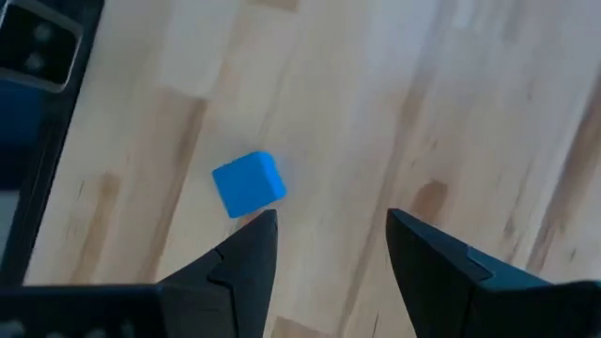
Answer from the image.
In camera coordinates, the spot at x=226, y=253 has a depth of 0.071 m.
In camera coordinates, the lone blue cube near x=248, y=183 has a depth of 0.168 m.
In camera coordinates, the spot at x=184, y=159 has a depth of 0.204 m.
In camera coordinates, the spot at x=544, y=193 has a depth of 0.178 m.
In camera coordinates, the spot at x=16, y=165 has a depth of 0.217 m.
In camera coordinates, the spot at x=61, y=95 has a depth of 0.208 m.
